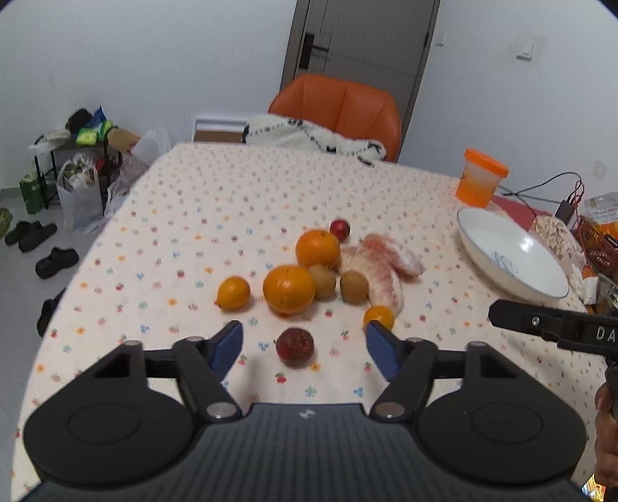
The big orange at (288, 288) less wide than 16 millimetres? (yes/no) no
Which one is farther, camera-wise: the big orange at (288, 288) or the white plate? white plate
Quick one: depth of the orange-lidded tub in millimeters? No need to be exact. 473
